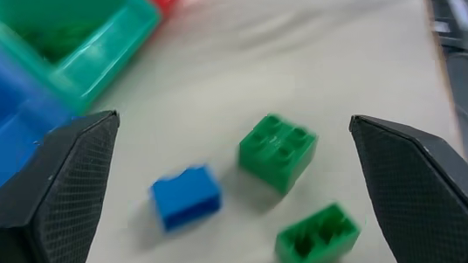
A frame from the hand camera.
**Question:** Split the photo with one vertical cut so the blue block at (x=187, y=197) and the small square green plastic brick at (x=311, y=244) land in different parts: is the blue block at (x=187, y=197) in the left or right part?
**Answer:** Left

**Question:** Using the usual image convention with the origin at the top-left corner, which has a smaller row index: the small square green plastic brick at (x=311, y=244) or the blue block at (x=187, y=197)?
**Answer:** The blue block

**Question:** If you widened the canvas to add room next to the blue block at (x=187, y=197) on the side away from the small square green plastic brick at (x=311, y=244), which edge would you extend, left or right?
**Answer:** Left

